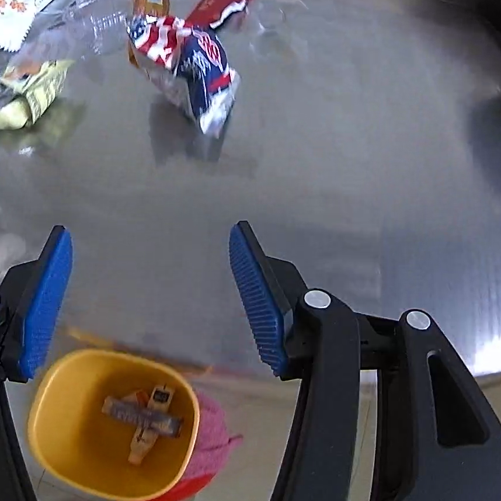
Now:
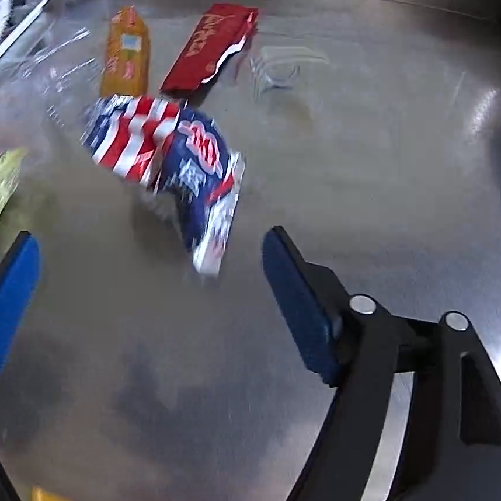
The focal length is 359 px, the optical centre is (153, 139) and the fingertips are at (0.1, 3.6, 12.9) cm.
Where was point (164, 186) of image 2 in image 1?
[181, 70]
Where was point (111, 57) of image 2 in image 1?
[139, 6]
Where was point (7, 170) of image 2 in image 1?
[57, 73]
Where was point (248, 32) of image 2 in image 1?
out of view
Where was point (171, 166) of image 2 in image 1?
[187, 55]
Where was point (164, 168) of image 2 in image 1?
[181, 57]
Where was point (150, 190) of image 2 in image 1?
[171, 73]
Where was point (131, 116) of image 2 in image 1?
[160, 25]
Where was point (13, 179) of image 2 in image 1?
[60, 82]
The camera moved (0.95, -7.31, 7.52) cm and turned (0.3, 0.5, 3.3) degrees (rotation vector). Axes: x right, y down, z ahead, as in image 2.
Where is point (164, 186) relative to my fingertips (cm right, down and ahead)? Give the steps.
Same point in image 1: (181, 70)
Lens distortion: small
Without the rotation = (181, 70) rotated by (-0.3, -0.5, -3.3) degrees = (174, 71)
Shift in y = 71 - 186 = -115 px
Pixels from centre = 71 - 139 = -68 px
Depth = (focal length * move down - pixels from centre * move ahead) / shift = (359 * (-7.31) - (-68) * 7.52) / (-115) = (-2624.29 - (-511.36)) / (-115) = -2112.93 / (-115) = 18.4 cm
Right of the camera = (x - centre x) * depth / focal length = (164 - 153) * 18.4 / 359 = 0.6 cm
Down from the camera = (y - centre y) * depth / focal length = (186 - 139) * 18.4 / 359 = 2.4 cm
Offset = (right, down, depth) - fingertips = (0.6, 2.4, 18.4) - (0.1, 3.6, 12.9) = (0.5, -1.2, 5.5) cm
Is that point where the fingertips would close? no
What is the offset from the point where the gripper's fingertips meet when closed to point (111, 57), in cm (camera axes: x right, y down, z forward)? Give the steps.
Same point in image 1: (139, 6)
Lens distortion: too large to triangulate
Estimated depth: about 31.4 cm
Right of the camera: about -3.8 cm
Down from the camera: about -7.4 cm
Offset = (right, down, depth) - fingertips = (-3.8, -7.4, 31.4) - (0.1, 3.6, 12.9) = (-3.9, -11.0, 18.5) cm
Is that point where the fingertips would close? no
